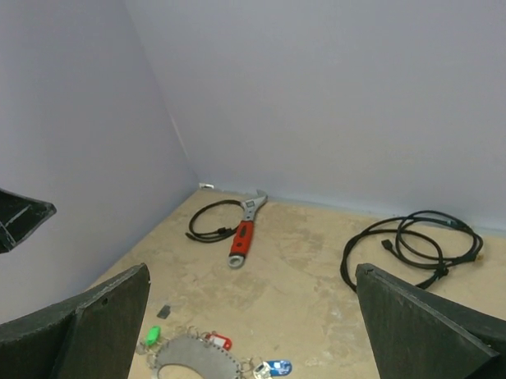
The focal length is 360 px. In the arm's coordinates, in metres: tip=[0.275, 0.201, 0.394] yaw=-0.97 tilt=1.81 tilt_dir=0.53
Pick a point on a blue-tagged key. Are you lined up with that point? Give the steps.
Blue-tagged key: at (280, 365)
Spot straight below the gripper: below the picture
Gap right in the picture: about -0.072 m
Gap up in the picture: about 0.199 m
Picture right, in the arm's axes = (cos(yaw), sin(yaw)) = (cos(-0.97), sin(-0.97)) = (0.565, -0.825)
Picture up, in the arm's axes = (-sin(yaw), cos(yaw)) = (0.825, 0.565)
Move = gap right * picture right + gap up * picture up = -0.072 * (0.565, -0.825) + 0.199 * (0.825, 0.565) = (0.123, 0.172) m
Target = tip + move = (0.275, 0.201) + (0.123, 0.172) = (0.398, 0.373) m
Length of the move = sqrt(0.123^2 + 0.172^2) = 0.211 m
Lined up (within 0.02 m)? 0.211 >= 0.02, so no
